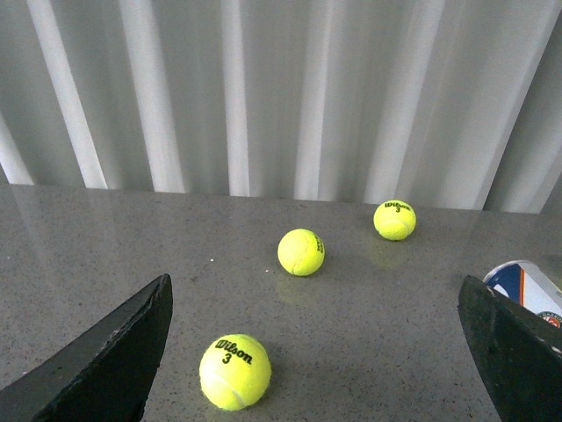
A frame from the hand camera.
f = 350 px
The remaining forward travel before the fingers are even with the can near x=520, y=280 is 203 millimetres.
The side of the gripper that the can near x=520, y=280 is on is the right.
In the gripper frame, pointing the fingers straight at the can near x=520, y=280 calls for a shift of 242 millimetres right and 171 millimetres down.
